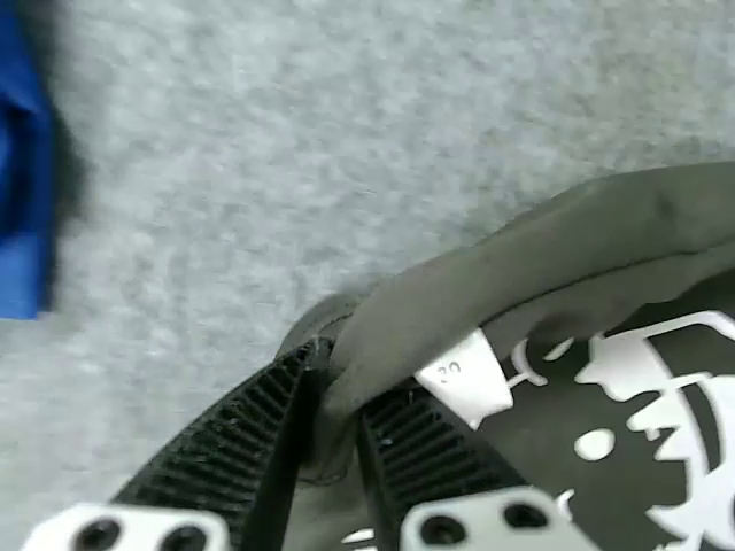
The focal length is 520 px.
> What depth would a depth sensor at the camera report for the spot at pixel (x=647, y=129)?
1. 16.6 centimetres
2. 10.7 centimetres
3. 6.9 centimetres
1
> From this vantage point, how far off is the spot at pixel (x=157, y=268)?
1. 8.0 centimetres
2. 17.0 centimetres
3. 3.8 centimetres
2
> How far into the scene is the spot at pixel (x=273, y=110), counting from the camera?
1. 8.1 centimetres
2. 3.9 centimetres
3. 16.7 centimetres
3
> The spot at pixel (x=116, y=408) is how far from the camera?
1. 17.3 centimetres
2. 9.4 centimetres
1
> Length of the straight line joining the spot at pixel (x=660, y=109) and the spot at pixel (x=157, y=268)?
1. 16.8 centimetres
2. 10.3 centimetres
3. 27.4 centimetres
1
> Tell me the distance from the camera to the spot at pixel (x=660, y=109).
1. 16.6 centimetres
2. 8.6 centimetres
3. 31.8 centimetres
1
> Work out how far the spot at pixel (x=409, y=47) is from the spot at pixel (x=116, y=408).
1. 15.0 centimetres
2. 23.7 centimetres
1
